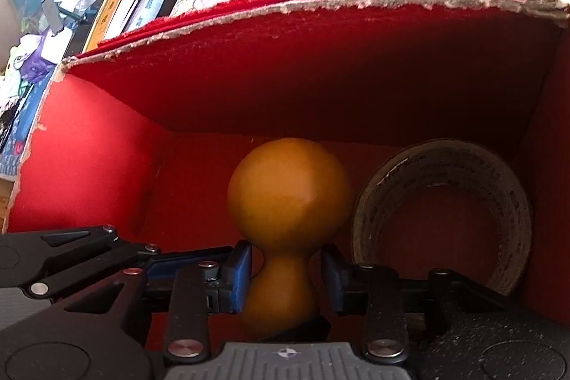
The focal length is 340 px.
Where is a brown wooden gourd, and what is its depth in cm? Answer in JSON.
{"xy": [290, 196], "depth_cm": 11.3}
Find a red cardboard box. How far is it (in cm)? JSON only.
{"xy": [139, 140], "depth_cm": 23.8}
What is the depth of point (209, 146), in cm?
24.3
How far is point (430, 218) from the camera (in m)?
0.160
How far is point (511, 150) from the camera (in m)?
0.136
